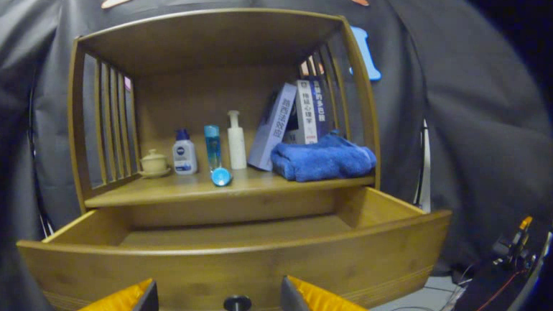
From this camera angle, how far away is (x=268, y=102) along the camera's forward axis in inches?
27.27

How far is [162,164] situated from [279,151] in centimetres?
31.9

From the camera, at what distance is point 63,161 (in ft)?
1.736

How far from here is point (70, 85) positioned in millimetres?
288

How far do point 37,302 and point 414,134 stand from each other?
5.531ft

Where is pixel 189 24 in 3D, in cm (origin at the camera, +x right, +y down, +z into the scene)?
(-15.1, -32.3, 39.1)

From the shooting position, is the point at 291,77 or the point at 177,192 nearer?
the point at 177,192

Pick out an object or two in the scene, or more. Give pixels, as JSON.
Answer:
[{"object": "knob", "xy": [237, 304]}]

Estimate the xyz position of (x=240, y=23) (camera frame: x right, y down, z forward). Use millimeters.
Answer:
(-53, -330, 426)

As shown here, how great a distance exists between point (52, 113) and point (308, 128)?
0.815 meters

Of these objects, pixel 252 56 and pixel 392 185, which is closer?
pixel 252 56

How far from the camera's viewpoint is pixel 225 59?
0.641 metres

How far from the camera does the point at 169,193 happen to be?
0.357 metres

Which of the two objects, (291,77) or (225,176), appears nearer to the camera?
(225,176)

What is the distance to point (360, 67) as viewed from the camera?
42.2 cm

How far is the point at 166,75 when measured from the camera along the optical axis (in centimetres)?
66.7

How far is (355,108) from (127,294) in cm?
86.2

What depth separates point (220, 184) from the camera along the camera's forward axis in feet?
1.277
